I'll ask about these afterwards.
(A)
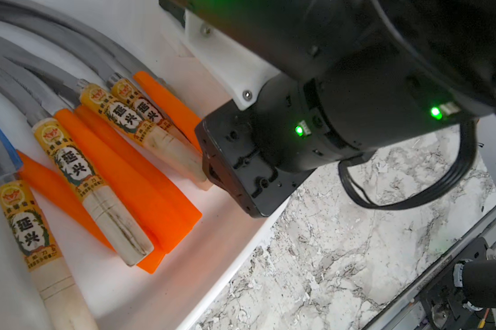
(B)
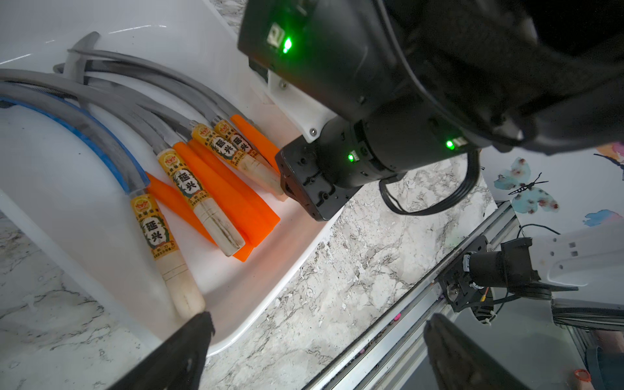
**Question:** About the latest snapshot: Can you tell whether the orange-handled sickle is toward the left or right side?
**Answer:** left

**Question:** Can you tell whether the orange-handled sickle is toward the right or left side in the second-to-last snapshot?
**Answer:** left

